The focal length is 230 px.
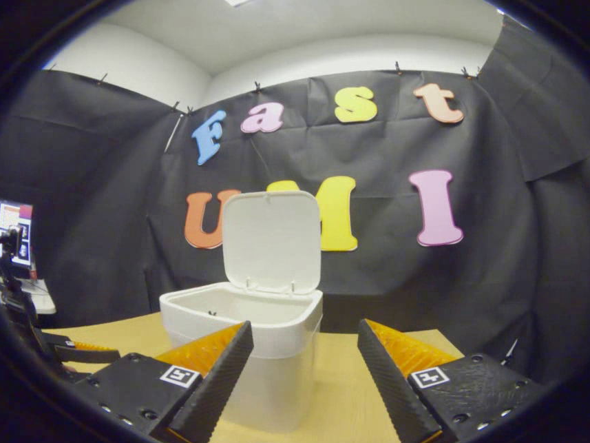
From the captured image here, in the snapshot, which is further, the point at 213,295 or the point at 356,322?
the point at 356,322

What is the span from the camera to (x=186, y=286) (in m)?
0.937

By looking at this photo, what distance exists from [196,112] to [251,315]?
4.753 ft

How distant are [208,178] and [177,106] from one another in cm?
89.8

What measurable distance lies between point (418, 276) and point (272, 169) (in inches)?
28.25

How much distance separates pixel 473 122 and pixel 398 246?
0.660 metres

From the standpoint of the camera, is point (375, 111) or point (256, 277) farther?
point (375, 111)

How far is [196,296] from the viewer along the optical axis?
1.066ft

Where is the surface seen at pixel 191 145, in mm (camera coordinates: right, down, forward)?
(-613, -503, 1111)

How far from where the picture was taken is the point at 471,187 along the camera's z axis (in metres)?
0.563

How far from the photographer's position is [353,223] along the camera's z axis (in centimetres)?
71.4

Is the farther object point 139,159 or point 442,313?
point 139,159

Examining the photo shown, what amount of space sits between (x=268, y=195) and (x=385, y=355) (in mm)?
336

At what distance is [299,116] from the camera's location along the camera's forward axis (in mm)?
910

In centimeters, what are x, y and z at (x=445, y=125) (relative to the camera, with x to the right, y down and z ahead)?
(58.3, -44.0, 63.1)

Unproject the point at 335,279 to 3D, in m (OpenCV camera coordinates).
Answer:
(0.134, 0.219, 0.698)

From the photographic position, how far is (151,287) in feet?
3.222

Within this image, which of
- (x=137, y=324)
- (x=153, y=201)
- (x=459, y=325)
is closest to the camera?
(x=459, y=325)

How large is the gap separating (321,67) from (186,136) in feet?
3.238

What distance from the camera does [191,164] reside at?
1.065 m

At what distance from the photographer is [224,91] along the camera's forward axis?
1.390 metres

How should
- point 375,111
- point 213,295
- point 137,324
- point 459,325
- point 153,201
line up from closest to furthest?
1. point 213,295
2. point 459,325
3. point 137,324
4. point 375,111
5. point 153,201

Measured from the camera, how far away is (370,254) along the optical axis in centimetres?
67.0
